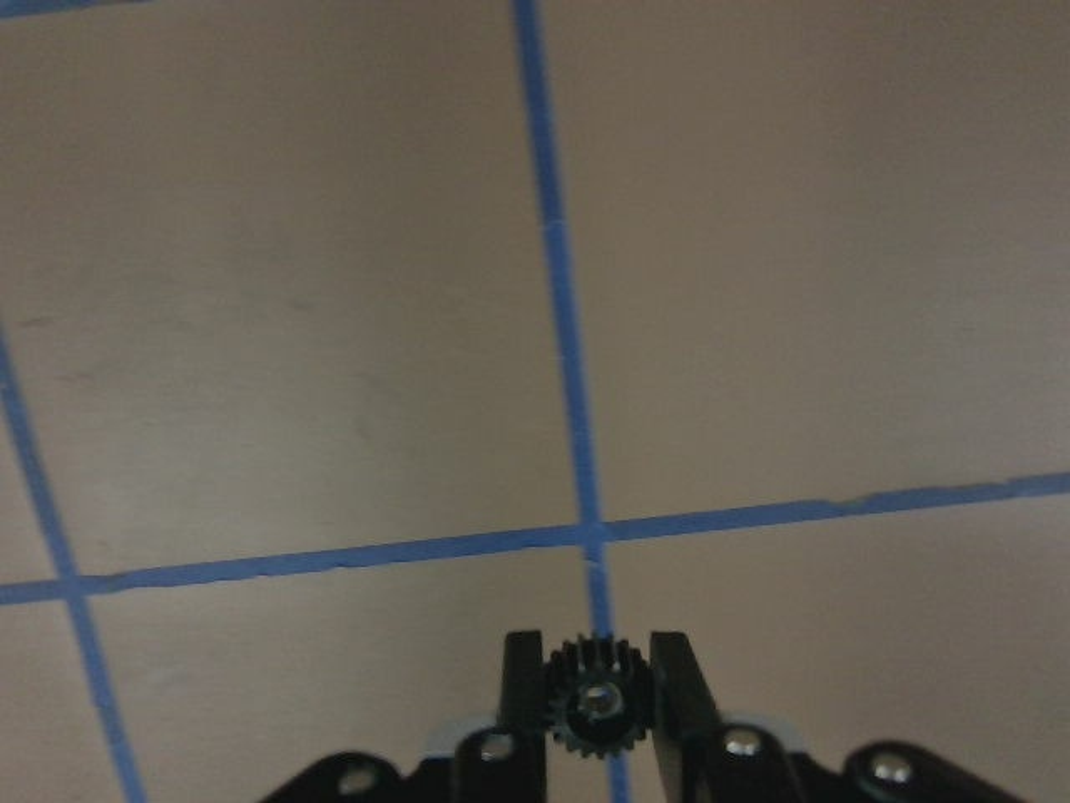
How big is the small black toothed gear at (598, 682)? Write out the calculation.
Physical span ≈ 2.1 cm
Edge pixels: (598, 638), (598, 756)
Span in the image = 756 - 638 = 118 px
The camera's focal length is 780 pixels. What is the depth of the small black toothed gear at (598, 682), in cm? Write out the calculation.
Distance = focal length · physical span / span in the image = 780 · 2.1 / 118 = 13.9 cm
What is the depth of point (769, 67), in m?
0.301
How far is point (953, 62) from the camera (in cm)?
30.2
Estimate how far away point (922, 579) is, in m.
0.361
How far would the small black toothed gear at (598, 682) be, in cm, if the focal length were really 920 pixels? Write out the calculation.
Distance = focal length · physical span / span in the image = 920 · 2.1 / 118 = 16.4 cm
